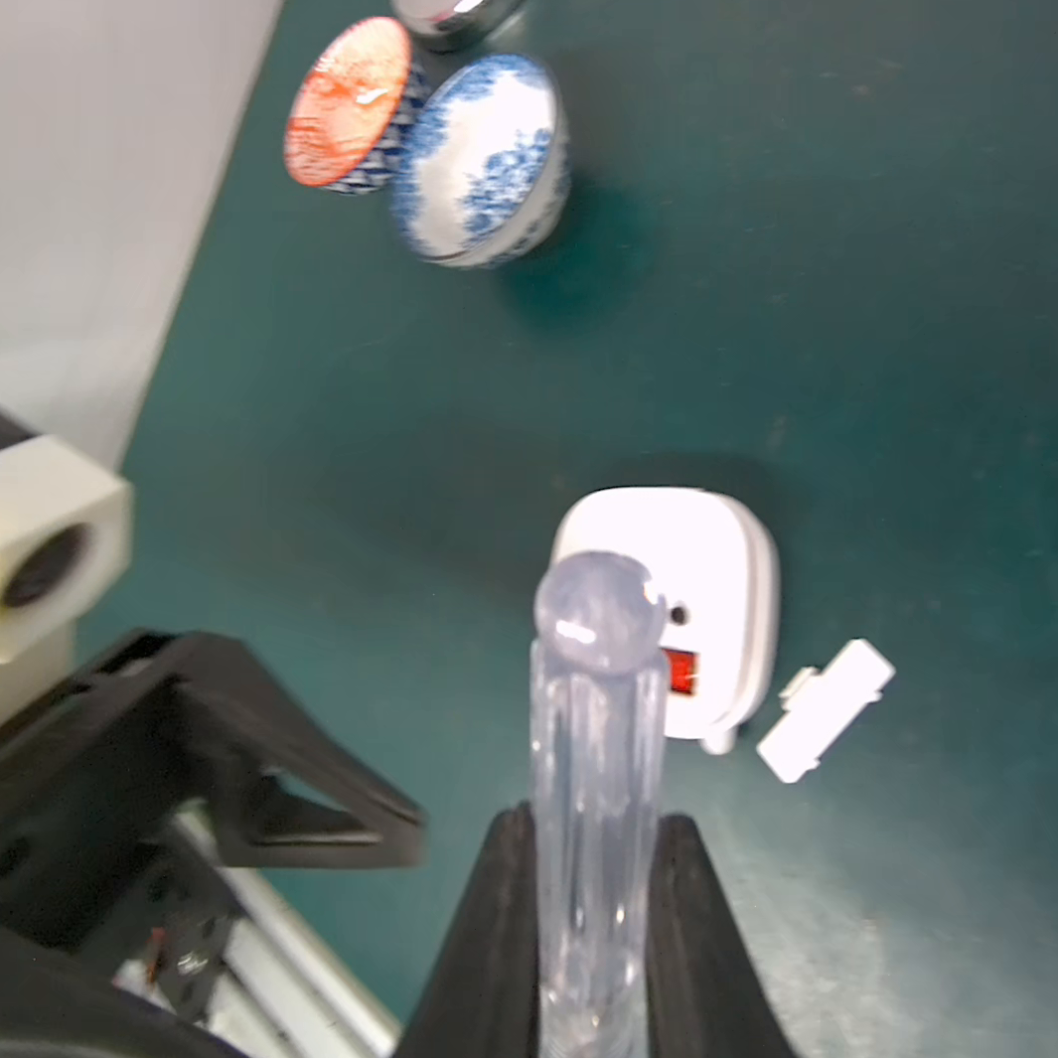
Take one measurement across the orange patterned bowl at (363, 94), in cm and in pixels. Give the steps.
Physical size ~ 11.9 cm
Opposite edges: (323, 187), (393, 19)
Size in pixels = sqrt((393 - 323)**2 + (187 - 19)**2) = 182 px
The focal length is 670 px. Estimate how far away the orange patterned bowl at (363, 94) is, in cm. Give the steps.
Distance from the camera = focal length * physical size / size in pixels = 670 * 11.9 / 182 = 43.8 cm
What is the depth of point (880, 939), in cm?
23.5
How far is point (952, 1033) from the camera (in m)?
0.219
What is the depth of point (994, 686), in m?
0.237
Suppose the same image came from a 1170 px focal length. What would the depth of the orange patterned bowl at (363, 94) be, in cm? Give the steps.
Distance from the camera = focal length * physical size / size in pixels = 1170 * 11.9 / 182 = 76.5 cm
